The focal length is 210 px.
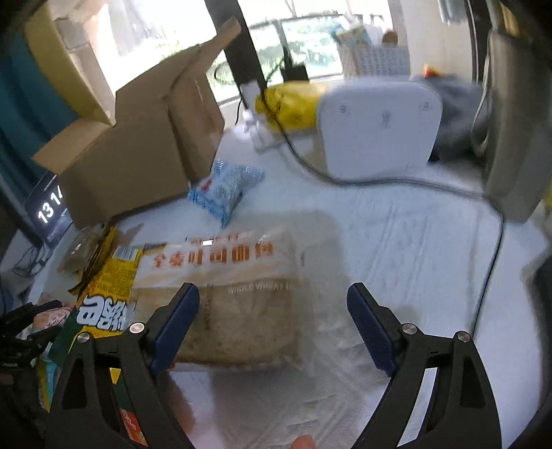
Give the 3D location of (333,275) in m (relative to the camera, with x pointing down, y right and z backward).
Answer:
(0.033, 0.041, -0.138)

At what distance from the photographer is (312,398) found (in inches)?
3.51

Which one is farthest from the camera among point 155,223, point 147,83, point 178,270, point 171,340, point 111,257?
point 147,83

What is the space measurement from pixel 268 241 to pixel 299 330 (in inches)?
2.38

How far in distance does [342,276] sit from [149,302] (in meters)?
0.127

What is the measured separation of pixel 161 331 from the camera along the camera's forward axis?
0.068 m

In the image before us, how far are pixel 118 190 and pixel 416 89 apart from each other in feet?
1.098

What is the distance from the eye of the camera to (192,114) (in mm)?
249

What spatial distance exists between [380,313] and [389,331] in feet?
0.038

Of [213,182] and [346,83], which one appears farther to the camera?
[213,182]

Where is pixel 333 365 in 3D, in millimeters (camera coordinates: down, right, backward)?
(80, 35, -100)

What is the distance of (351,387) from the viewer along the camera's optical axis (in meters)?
0.087

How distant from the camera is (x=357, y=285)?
0.336 ft

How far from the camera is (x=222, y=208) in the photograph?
201mm

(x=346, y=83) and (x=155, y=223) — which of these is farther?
(x=155, y=223)

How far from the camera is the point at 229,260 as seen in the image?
129mm

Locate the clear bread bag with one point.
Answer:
(238, 294)

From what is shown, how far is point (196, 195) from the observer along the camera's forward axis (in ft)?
0.683
